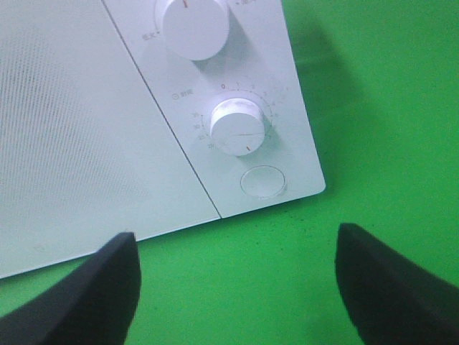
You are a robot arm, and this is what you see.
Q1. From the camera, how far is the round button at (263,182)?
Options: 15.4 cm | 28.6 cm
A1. 28.6 cm

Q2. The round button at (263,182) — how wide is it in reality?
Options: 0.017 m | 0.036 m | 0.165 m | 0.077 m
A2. 0.036 m

